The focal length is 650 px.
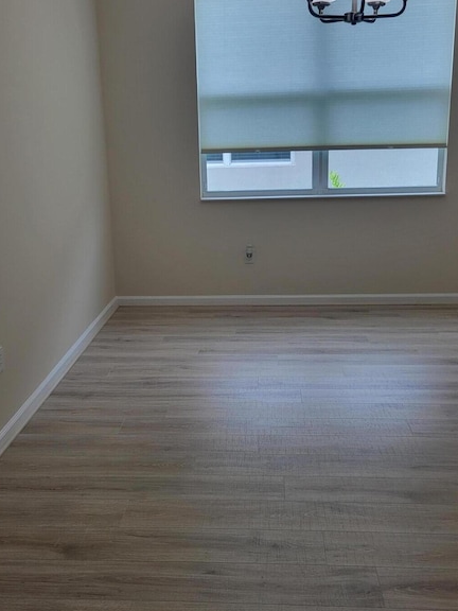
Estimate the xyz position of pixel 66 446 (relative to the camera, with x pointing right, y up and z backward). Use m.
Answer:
(-0.76, -0.65, -2.99)

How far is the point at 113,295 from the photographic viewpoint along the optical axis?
514cm

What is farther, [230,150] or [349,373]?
[230,150]

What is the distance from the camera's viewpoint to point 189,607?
197 cm

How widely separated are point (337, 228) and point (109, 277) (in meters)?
1.80

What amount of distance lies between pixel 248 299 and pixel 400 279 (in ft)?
3.88

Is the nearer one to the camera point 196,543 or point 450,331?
point 196,543

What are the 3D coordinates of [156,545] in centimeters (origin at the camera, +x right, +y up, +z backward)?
(-26, -84, -226)

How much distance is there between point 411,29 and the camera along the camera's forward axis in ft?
14.8

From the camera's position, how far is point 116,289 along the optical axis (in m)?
5.18

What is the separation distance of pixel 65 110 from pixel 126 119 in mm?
963

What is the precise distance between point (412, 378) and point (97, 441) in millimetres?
1784

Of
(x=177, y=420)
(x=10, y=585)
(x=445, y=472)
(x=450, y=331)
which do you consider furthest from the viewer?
(x=450, y=331)

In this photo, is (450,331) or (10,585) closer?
(10,585)

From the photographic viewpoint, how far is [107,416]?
3.27m

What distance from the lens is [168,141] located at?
4.85 meters

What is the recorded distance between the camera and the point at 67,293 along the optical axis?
3.97 meters

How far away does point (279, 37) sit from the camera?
4.58 metres

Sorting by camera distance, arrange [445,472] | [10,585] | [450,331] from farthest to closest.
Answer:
[450,331]
[445,472]
[10,585]

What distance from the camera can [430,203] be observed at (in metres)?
4.85

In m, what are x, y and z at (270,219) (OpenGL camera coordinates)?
(0.32, 0.66, -4.97)

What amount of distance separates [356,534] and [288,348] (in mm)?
1924

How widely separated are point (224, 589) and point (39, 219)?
2.22 m
